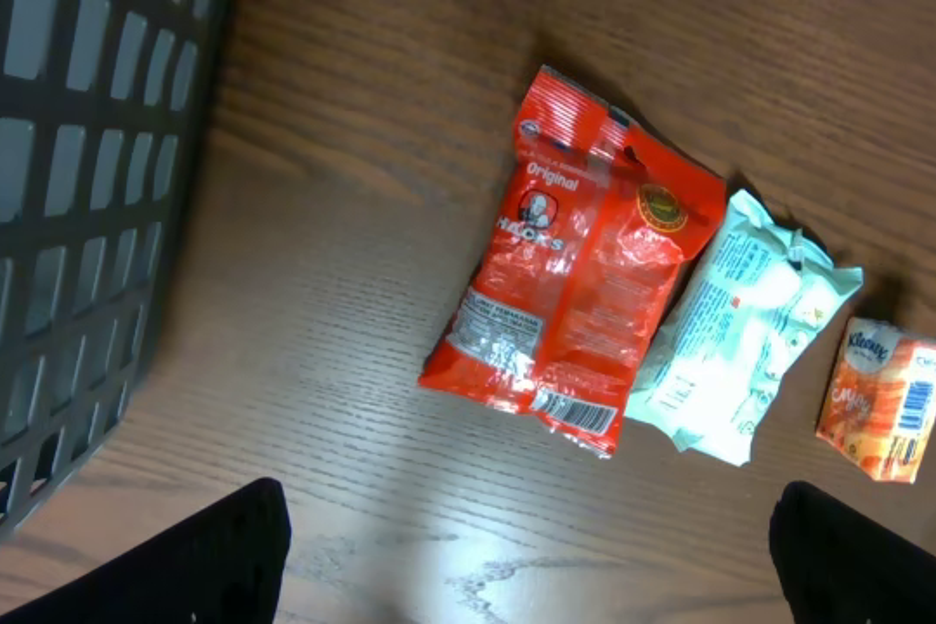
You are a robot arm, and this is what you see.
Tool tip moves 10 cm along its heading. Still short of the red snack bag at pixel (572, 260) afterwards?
Yes.
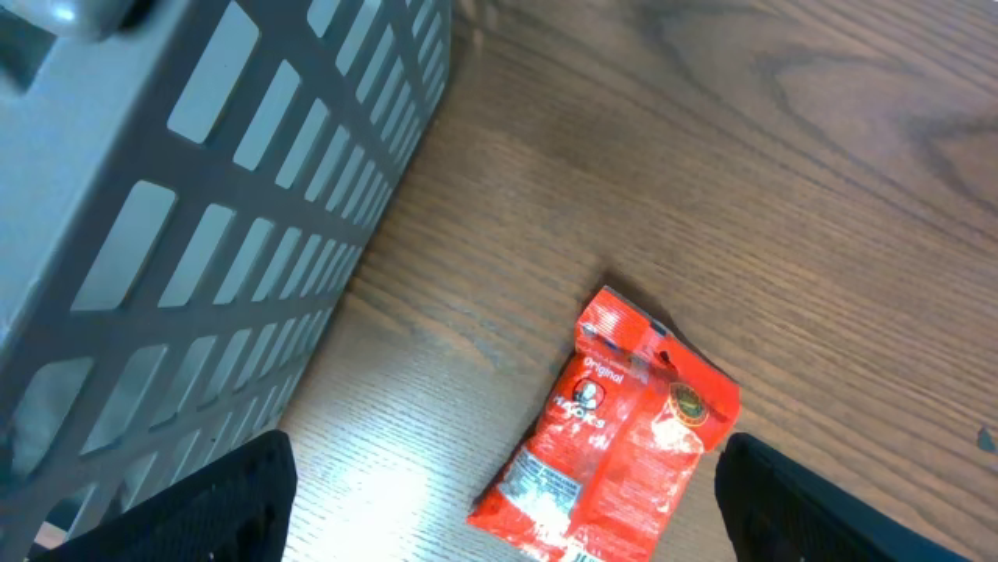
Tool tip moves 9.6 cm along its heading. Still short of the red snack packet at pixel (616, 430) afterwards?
Yes.
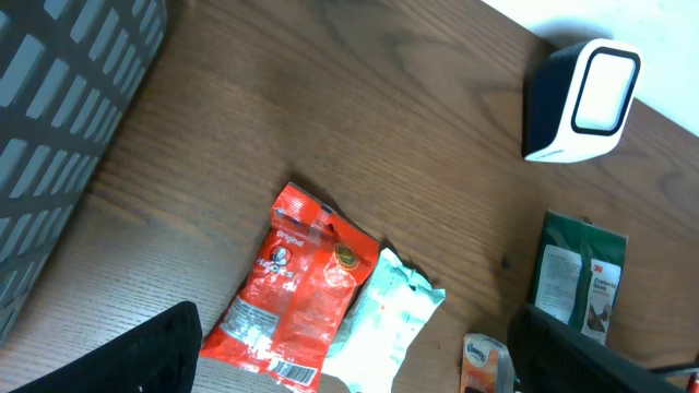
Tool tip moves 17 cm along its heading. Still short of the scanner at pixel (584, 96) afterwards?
Yes.
